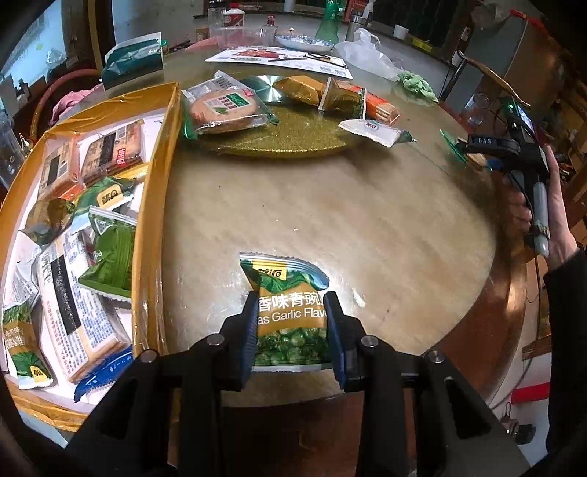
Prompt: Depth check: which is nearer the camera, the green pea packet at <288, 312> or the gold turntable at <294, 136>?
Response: the green pea packet

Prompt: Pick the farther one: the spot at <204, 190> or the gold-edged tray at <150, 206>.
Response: the spot at <204, 190>

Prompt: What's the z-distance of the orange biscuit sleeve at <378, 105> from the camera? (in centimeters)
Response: 26.0 cm

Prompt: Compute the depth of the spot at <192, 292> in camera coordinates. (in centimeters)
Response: 15.3 cm

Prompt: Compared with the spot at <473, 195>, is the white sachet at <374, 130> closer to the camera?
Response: yes

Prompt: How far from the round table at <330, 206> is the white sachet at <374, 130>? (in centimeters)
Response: 10.1 cm

